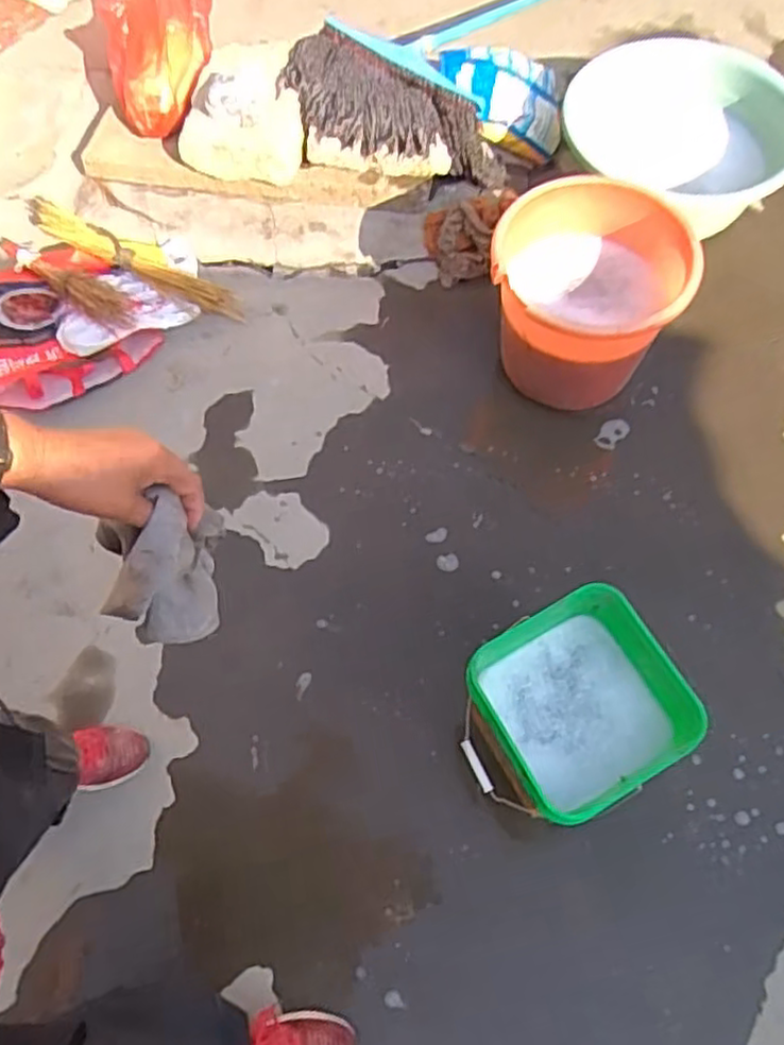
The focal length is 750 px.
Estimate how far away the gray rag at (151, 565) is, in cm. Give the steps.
Opposite edges: (160, 486), (161, 645)
True span ≈ 12.8 cm
Apparent span = √((161 − 160)² + (645 − 486)²) = 159 px
Distance from the camera = focal length × true span / apparent span = 750 × 12.8 / 159 = 60.4 cm
